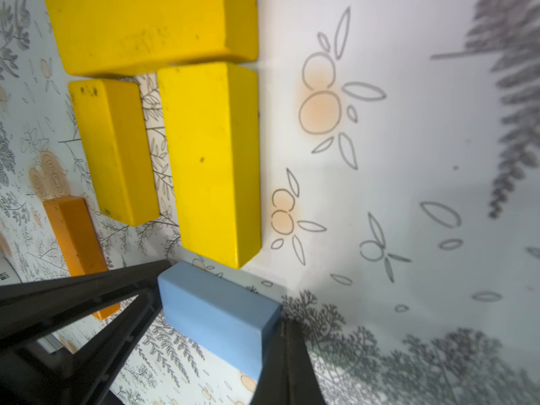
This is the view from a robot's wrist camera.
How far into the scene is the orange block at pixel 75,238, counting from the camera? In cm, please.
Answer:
roughly 16.2 cm
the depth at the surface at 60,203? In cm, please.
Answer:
roughly 15.7 cm
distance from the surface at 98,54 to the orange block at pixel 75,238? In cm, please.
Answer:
roughly 12.5 cm
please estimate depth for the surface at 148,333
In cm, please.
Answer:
roughly 17.6 cm
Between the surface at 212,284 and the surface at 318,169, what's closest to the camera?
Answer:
the surface at 318,169
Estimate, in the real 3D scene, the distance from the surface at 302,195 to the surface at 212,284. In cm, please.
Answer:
roughly 5.9 cm
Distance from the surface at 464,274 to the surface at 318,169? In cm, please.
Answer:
roughly 4.8 cm
